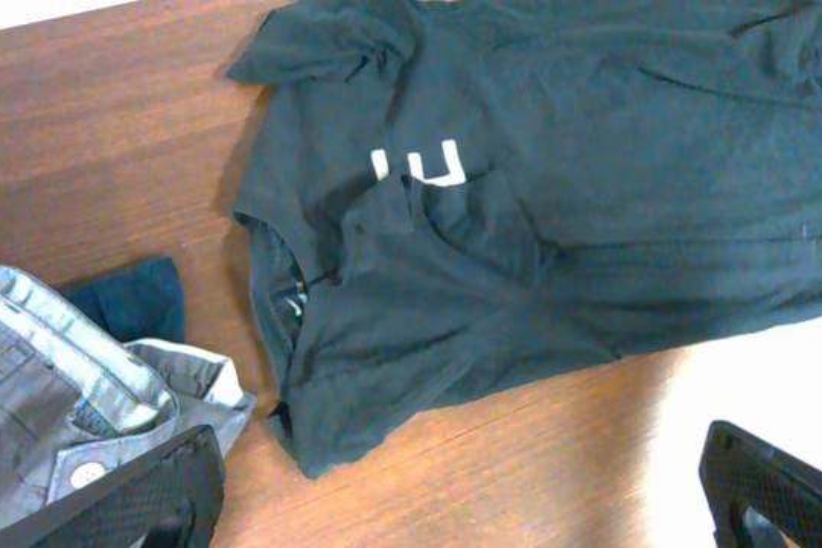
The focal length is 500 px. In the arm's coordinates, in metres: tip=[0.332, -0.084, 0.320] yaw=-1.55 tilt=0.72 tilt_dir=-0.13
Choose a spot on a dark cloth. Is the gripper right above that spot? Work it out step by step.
Dark cloth: pixel (131, 302)
Spot straight below the gripper: (413, 413)
Offset right in the image ≈ -0.223 m
Offset up in the image ≈ 0.082 m
Image right, in the arm's axes = (cos(yaw), sin(yaw)) = (cos(-1.55), sin(-1.55)) = (0.021, -1.000)
Image up, in the arm's axes = (-sin(yaw), cos(yaw)) = (1.000, 0.021)
Move = offset right × image right + offset up × image up = -0.223 × (0.021, -1.000) + 0.082 × (1.000, 0.021) = (0.077, 0.225) m
New position = tip + move = (0.332, -0.084) + (0.077, 0.225) = (0.409, 0.141) m
Distance to move = √(0.077² + 0.225²) = 0.238 m
Lined up (within 0.02 m)? 0.238 ≥ 0.02, so no
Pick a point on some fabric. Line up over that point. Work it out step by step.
Fabric: pixel (571, 183)
Spot straight below the gripper: (413, 413)
Offset right in the image ≈ 0.143 m
Offset up in the image ≈ 0.212 m
Image right, in the arm's axes = (cos(yaw), sin(yaw)) = (cos(-1.55), sin(-1.55)) = (0.021, -1.000)
Image up, in the arm's axes = (-sin(yaw), cos(yaw)) = (1.000, 0.021)
Move = offset right × image right + offset up × image up = 0.143 × (0.021, -1.000) + 0.212 × (1.000, 0.021) = (0.215, -0.139) m
New position = tip + move = (0.332, -0.084) + (0.215, -0.139) = (0.547, -0.223) m
Distance to move = √(0.215² + (-0.139)²) = 0.256 m
Lined up to begin with (within 0.02 m)? 0.256 ≥ 0.02, so no
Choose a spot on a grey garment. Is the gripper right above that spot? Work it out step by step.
Grey garment: pixel (84, 405)
Spot straight below the gripper: (413, 413)
Offset right in the image ≈ -0.205 m
Offset up in the image ≈ 0.004 m
Image right, in the arm's axes = (cos(yaw), sin(yaw)) = (cos(-1.55), sin(-1.55)) = (0.021, -1.000)
Image up, in the arm's axes = (-sin(yaw), cos(yaw)) = (1.000, 0.021)
Move = offset right × image right + offset up × image up = -0.205 × (0.021, -1.000) + 0.004 × (1.000, 0.021) = (0.000, 0.205) m
New position = tip + move = (0.332, -0.084) + (0.000, 0.205) = (0.332, 0.121) m
Distance to move = √(0.000² + 0.205²) = 0.205 m
Lined up (within 0.02 m)? 0.205 ≥ 0.02, so no
